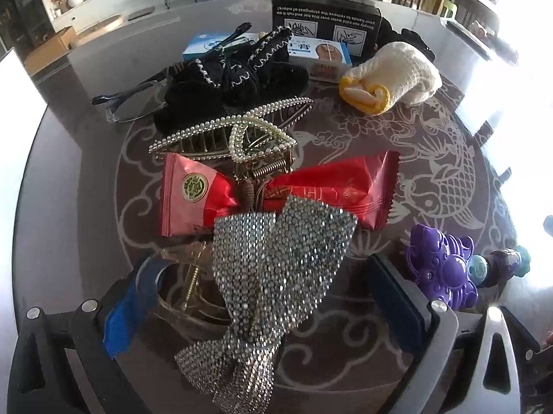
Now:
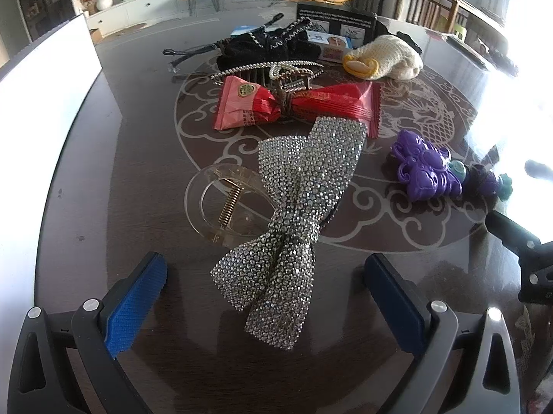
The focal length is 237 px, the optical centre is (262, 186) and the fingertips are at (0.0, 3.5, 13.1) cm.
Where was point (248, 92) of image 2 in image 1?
[196, 193]
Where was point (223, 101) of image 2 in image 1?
[167, 196]
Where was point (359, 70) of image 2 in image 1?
[362, 102]
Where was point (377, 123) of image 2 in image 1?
[387, 209]
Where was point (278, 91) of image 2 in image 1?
[243, 185]
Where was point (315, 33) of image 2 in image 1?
[299, 39]
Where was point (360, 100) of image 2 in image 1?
[369, 194]
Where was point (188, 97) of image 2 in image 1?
[130, 168]
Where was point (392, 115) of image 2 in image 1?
[405, 175]
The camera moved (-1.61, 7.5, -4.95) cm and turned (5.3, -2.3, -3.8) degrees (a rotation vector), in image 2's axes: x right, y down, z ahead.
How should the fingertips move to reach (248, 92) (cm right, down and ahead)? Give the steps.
Same point in image 1: (196, 193)
Lens distortion: small
With the camera's turn undone = (196, 193) rotated by (-5.3, 2.3, 3.8) degrees = (205, 211)
Disparity in y = 211 - 92 = 119 px
Pixels from centre = 211 - 186 = 25 px
Depth = (focal length * move down - pixels from centre * move ahead) / disparity = (237 * 7.5 - 25 * (-4.95)) / 119 = (1777.5 - (-123.75)) / 119 = 1901.25 / 119 = 16.0 cm
Right of the camera: about -1.0 cm
Down from the camera: about -6.7 cm
Offset = (right, down, depth) - fingertips = (-1.0, -6.7, 16.0) - (0.0, 3.5, 13.1) = (-1.0, -10.2, 2.9) cm
Would the fingertips close on that exact spot? no
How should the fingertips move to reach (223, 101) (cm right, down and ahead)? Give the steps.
Same point in image 1: (167, 196)
Lens distortion: small
With the camera's turn undone = (167, 196) rotated by (-5.3, 2.3, 3.8) degrees = (176, 212)
Disparity in y = 212 - 101 = 111 px
Pixels from centre = 212 - 186 = 26 px
Depth = (focal length * move down - pixels from centre * move ahead) / disparity = (237 * 7.5 - 26 * (-4.95)) / 111 = (1777.5 - (-128.7)) / 111 = 1906.2 / 111 = 17.2 cm
Right of the camera: about -3.0 cm
Down from the camera: about -6.5 cm
Offset = (right, down, depth) - fingertips = (-3.0, -6.5, 17.2) - (0.0, 3.5, 13.1) = (-3.0, -10.0, 4.1) cm
Would the fingertips close on that exact spot? no
